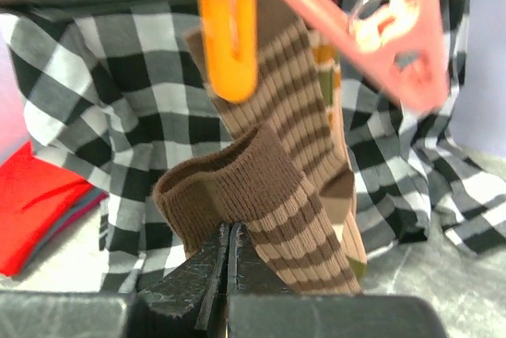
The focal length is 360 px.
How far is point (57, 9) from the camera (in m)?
0.125
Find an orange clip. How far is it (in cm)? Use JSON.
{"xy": [405, 27], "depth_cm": 9.3}
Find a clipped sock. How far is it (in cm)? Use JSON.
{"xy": [250, 184], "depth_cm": 13.6}
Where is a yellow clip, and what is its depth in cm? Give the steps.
Location: (228, 11)
Edge pixels: (204, 44), (256, 43)
Size in pixels = √((256 - 204)² + (44 - 43)²) = 52 px
Actual size ≈ 1.8 cm
Depth = focal length × actual size / size in pixels = 360 × 1.8 / 52 = 12.5 cm
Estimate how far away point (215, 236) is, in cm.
12.5
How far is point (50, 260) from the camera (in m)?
0.527
